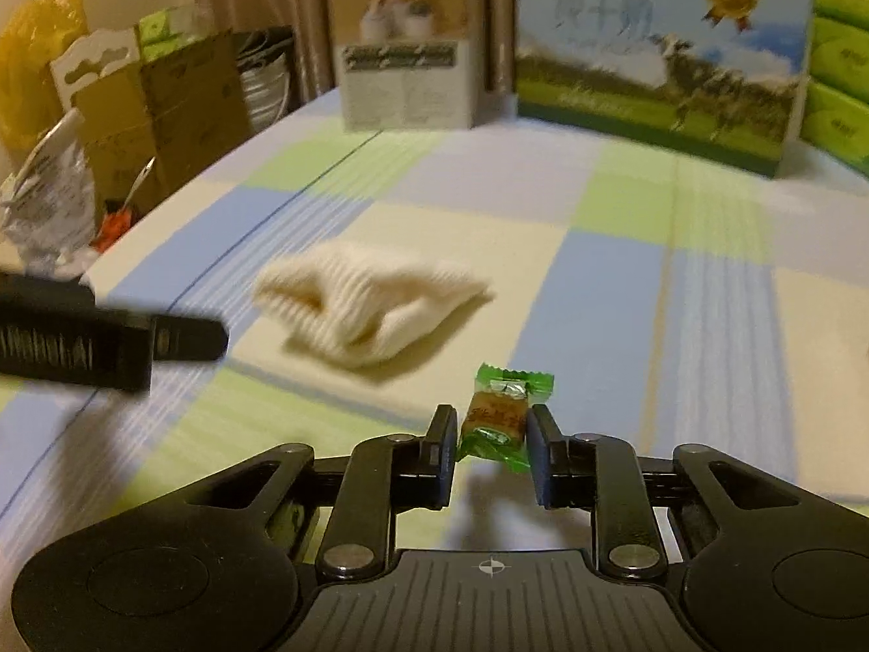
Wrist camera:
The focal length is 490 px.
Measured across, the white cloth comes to 56 mm.
